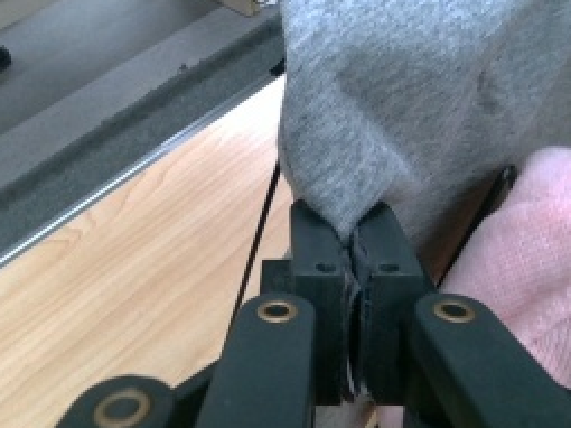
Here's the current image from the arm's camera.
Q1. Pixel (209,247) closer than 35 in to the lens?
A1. yep

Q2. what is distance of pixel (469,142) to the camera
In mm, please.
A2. The camera is 131 mm from pixel (469,142).

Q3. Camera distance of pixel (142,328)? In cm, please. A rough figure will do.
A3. Pixel (142,328) sits about 33 cm away.

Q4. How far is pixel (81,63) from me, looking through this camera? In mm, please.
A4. 1545 mm or so.

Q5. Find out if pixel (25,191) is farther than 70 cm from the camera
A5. yep

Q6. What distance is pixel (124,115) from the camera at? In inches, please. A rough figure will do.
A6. 54 in.

